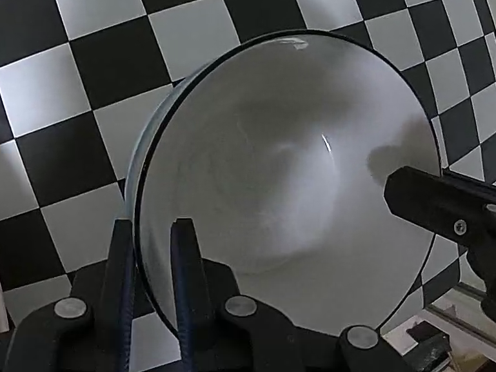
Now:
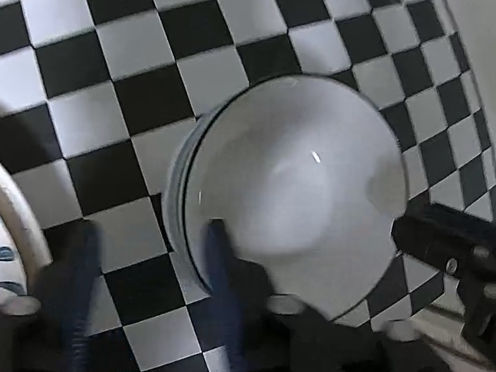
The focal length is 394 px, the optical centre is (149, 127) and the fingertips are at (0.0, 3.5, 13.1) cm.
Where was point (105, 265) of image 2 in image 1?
[69, 263]
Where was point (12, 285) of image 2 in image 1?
out of view
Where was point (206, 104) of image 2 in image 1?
[186, 67]
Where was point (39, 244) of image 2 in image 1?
out of view
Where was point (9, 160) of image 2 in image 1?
out of view
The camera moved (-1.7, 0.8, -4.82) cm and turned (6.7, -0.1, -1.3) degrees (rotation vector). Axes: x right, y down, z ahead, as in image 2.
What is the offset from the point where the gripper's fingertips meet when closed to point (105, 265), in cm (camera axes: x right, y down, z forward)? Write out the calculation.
In image 1: (69, 263)
Lens distortion: small
Without the rotation = (69, 263) rotated by (-6.7, 0.1, 1.3) degrees = (62, 315)
Shift in y = 315 - 265 = 50 px
Pixels from centre = 315 - 127 = 188 px
Depth = (focal length * move down - pixels from centre * move ahead) / shift = (394 * 0.8 - 188 * (-4.82)) / 50 = (315.2 - (-906.16)) / 50 = 1221.36 / 50 = 24.4 cm
Right of the camera ≈ -2.9 cm
Down from the camera ≈ 9.0 cm
Offset = (right, down, depth) - fingertips = (-2.9, 9.0, 24.4) - (0.0, 3.5, 13.1) = (-2.9, 5.5, 11.3) cm
Would the fingertips close on that exact spot? no
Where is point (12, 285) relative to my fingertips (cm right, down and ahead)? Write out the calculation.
In image 1: out of view, so can't triangulate
Estimated depth ≈ 20.5 cm
Right of the camera ≈ -7.9 cm
Down from the camera ≈ 9.2 cm
Offset = (right, down, depth) - fingertips = (-7.9, 9.2, 20.5) - (0.0, 3.5, 13.1) = (-7.9, 5.7, 7.4) cm
Would the fingertips close on that exact spot? no
